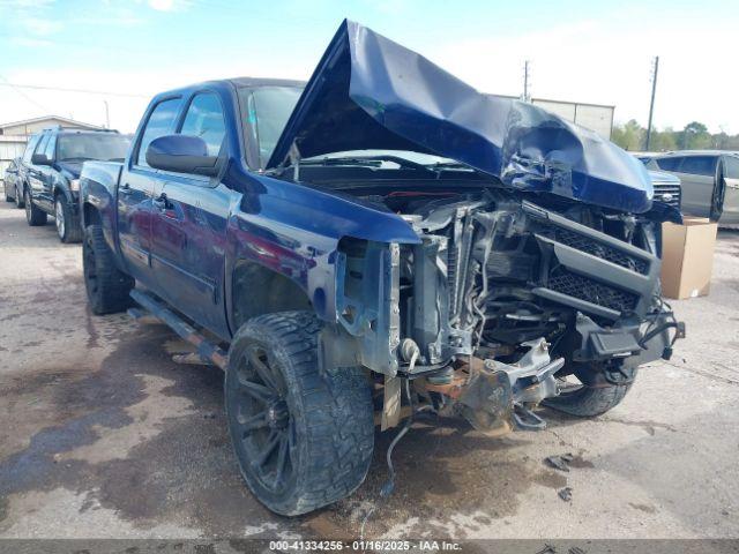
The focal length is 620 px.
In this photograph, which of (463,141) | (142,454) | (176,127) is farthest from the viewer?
(176,127)

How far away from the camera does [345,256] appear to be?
8.05ft

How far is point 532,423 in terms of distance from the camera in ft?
8.88

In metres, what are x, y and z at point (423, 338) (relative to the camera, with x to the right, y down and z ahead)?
(0.22, 0.25, 2.49)

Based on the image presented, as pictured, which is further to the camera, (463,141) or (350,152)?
(350,152)

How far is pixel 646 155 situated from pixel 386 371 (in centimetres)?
1410

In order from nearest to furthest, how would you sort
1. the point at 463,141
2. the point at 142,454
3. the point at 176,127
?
the point at 463,141
the point at 142,454
the point at 176,127

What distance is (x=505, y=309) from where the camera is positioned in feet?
10.0

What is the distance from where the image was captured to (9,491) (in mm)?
3049

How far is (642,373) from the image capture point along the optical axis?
482cm

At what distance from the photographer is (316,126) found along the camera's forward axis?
3.09m

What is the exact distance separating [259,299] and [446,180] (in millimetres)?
1278

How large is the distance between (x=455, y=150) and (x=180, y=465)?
2167 millimetres

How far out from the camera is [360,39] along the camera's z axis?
264cm

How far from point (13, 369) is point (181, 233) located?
2.08m

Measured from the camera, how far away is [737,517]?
9.64 feet

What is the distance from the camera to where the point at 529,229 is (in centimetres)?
285

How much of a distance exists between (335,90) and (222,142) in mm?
972

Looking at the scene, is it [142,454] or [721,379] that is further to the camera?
[721,379]

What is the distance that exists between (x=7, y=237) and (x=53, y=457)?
960 centimetres

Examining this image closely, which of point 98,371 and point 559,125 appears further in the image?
point 98,371

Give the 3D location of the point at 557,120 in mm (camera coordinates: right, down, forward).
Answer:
(904, -754, 2977)

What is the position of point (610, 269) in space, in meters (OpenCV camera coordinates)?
(1.14, -0.04, 2.93)
